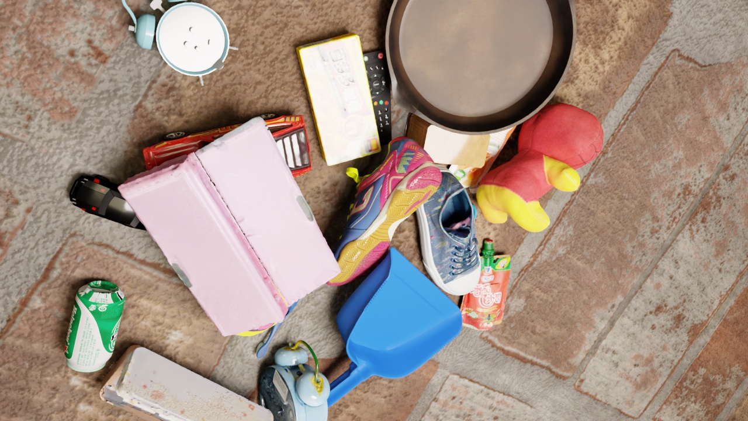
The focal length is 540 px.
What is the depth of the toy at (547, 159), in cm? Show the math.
Edge pixels: (582, 109), (498, 223)
Actual size across the line of sight ~ 20.7 cm
Size in the image = sqrt((582 - 498)**2 + (223 - 109)**2) = 142 px
Depth = focal length * actual size / size in the image = 540 * 20.7 / 142 = 78.7 cm
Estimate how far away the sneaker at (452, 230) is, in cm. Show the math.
Edge pixels: (442, 166), (452, 295)
Actual size across the line of sight ~ 18.9 cm
Size in the image = sqrt((452 - 442)**2 + (295 - 166)**2) = 129 px
Depth = focal length * actual size / size in the image = 540 * 18.9 / 129 = 79.1 cm
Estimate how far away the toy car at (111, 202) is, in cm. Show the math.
Edge pixels: (70, 200), (144, 226)
Actual size across the line of sight ~ 8.9 cm
Size in the image = sqrt((144 - 70)**2 + (226 - 200)**2) = 78 px
Depth = focal length * actual size / size in the image = 540 * 8.9 / 78 = 61.6 cm
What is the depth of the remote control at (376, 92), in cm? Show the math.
Edge pixels: (372, 51), (390, 141)
Actual size across the line of sight ~ 12.1 cm
Size in the image = sqrt((390 - 372)**2 + (141 - 51)**2) = 92 px
Depth = focal length * actual size / size in the image = 540 * 12.1 / 92 = 71.0 cm
